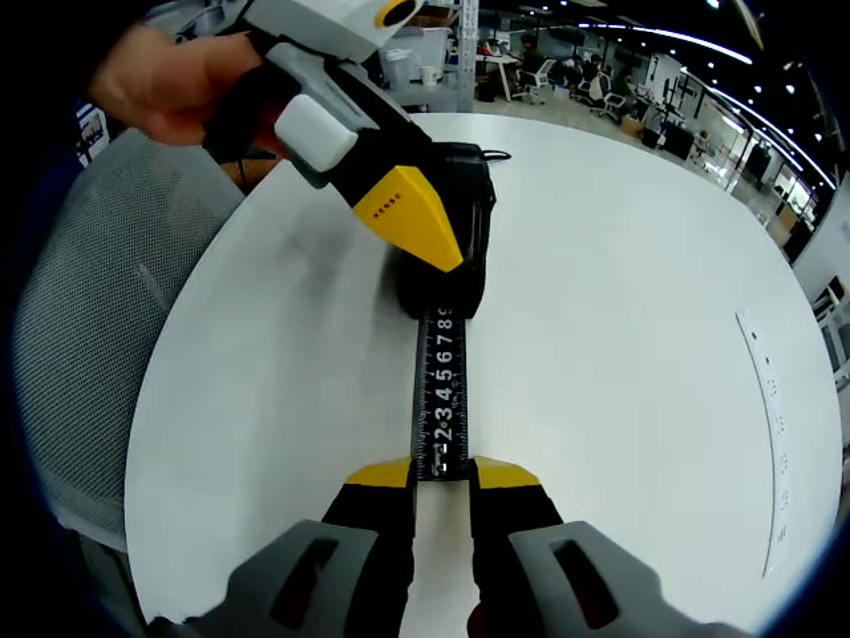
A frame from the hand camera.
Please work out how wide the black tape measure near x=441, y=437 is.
1.0 in
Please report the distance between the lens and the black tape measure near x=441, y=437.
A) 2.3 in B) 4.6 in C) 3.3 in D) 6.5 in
B) 4.6 in
